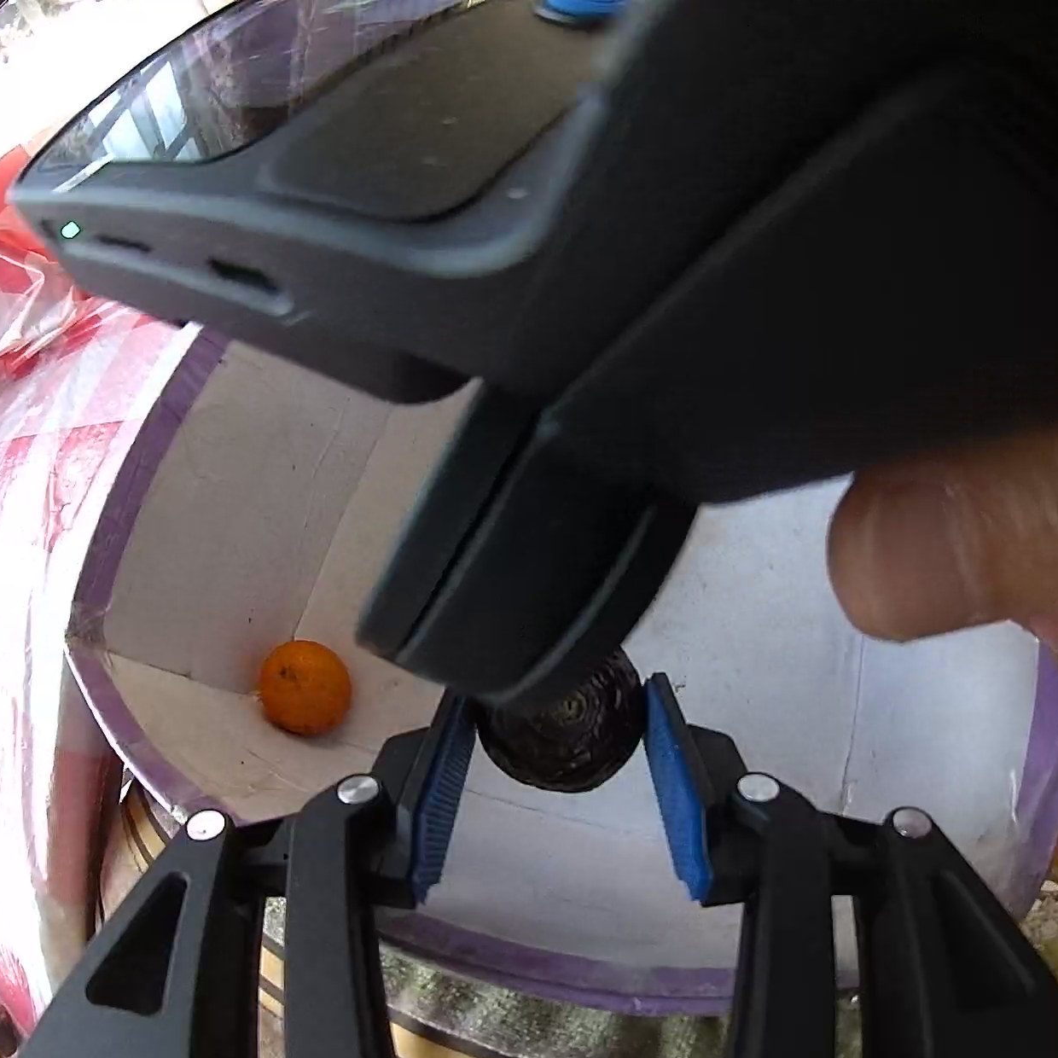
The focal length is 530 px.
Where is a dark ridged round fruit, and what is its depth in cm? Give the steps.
Position in the image: (563, 742)
Endpoints: (495, 764), (648, 702)
Apparent span = √((648 − 495)² + (764 − 702)²) = 165 px
Actual span ≈ 3.7 cm
Distance from the camera = focal length × actual span / apparent span = 530 × 3.7 / 165 = 11.9 cm
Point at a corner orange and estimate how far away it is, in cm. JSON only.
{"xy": [304, 687], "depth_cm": 17.3}
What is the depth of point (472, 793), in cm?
17.6
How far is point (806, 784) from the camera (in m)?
0.163
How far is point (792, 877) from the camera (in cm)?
5.6
